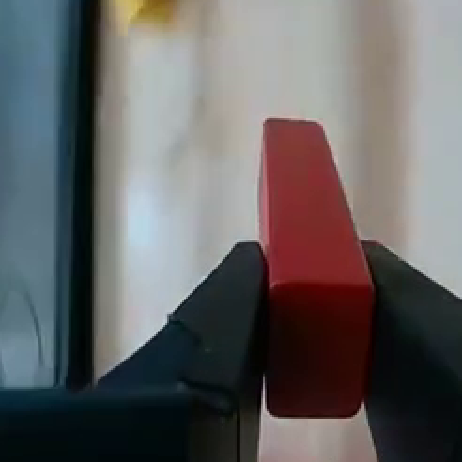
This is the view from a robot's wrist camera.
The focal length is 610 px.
To make the red block at <320, 282> as far from the camera as the yellow block at <141, 4>, which way would the red block at <320, 282> need to move, away from the camera or toward the camera? away from the camera
Starting at the red block at <320, 282> in the picture, which horizontal direction leads away from the yellow block at <141, 4>, left or right? right
Turning the picture a quarter turn clockwise, is the yellow block at <141, 4> then below or above the red block at <320, 282>? above
In a re-render with exponential distance fog, which would show weaker contrast, the red block at <320, 282> or the yellow block at <141, 4>? the yellow block
